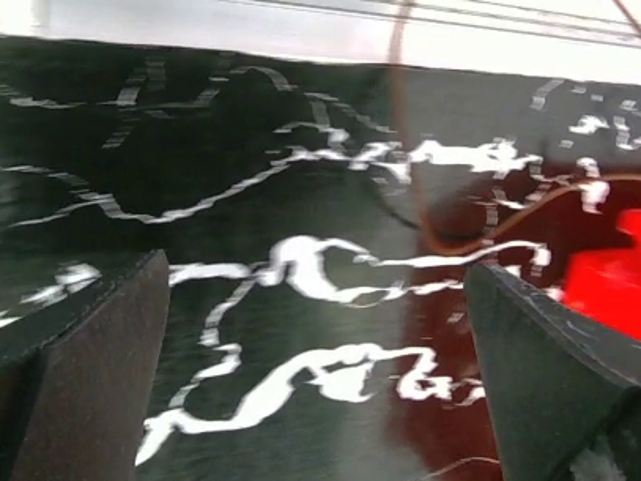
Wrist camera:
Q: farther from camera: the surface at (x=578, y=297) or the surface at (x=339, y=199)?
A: The surface at (x=578, y=297) is further away.
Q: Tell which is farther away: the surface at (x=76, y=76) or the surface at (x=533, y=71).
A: The surface at (x=533, y=71) is further away.
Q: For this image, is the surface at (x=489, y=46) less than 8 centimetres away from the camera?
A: Nope
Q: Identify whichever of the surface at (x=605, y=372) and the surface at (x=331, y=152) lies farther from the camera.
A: It's the surface at (x=331, y=152).
